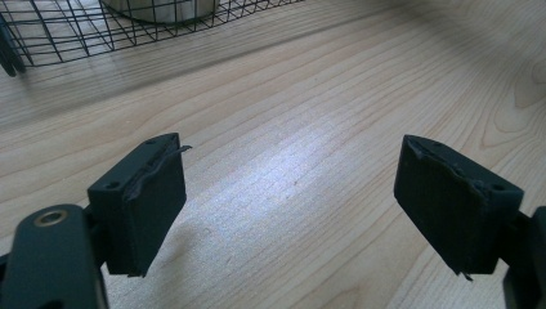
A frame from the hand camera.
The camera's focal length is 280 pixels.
[INFO] est. distance pixel 300,210 to pixel 444,92 (inches): 6.4
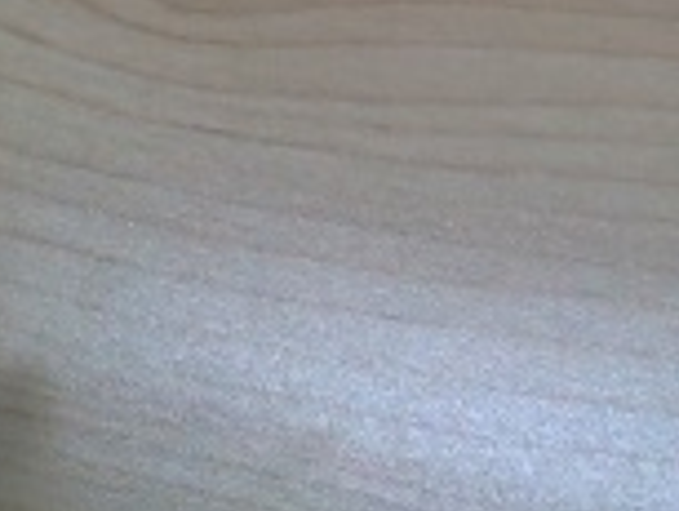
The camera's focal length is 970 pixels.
[INFO] est. distance pixel 95,491 to pixel 370,184 (inches): 1.8
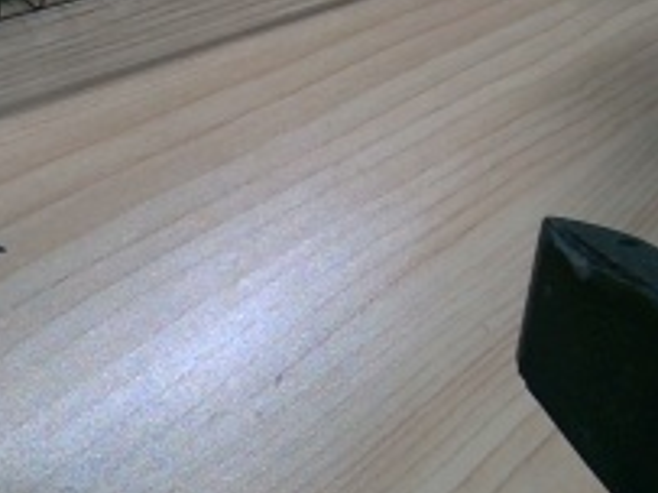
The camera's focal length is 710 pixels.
[INFO] est. distance pixel 215,209 to pixel 72,364 (inches): 2.2
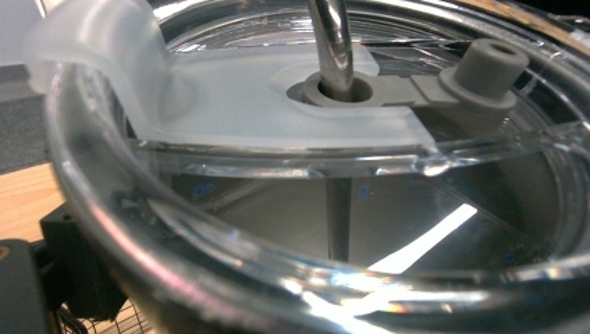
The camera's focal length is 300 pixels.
[INFO] est. distance pixel 22,88 to pixel 9,231 (inches): 56.4
